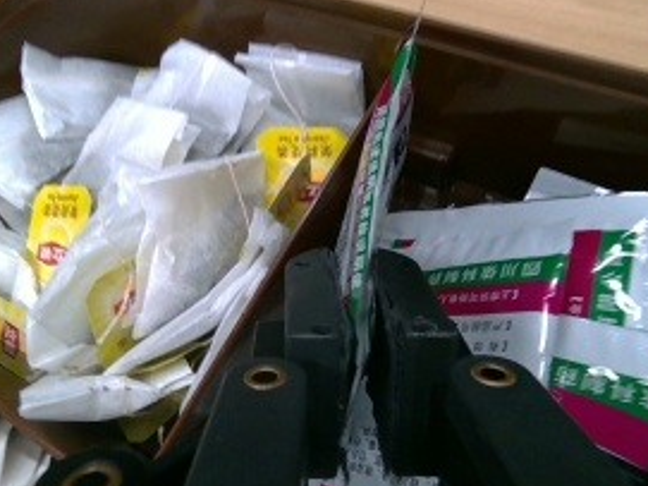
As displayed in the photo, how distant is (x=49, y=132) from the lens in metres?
0.16

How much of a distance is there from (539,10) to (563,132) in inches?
3.96

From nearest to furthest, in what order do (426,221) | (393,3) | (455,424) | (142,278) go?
(455,424) → (142,278) → (426,221) → (393,3)

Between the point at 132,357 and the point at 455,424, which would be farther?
the point at 132,357

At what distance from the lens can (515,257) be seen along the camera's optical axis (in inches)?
4.83

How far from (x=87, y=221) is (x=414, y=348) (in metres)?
0.09

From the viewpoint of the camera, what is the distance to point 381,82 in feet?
0.49

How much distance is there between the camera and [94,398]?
0.12 meters

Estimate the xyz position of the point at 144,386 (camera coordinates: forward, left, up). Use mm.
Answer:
(118, 41, -33)

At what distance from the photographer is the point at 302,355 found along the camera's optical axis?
0.07m

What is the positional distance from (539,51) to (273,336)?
88 millimetres

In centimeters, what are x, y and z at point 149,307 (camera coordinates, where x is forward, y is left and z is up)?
(12.5, 4.3, -1.6)

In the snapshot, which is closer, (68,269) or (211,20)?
(68,269)

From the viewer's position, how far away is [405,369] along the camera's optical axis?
0.07 meters

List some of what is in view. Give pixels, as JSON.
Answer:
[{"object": "green-and-white sachet", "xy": [374, 195]}]

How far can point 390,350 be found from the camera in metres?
0.08

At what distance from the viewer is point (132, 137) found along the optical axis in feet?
0.47
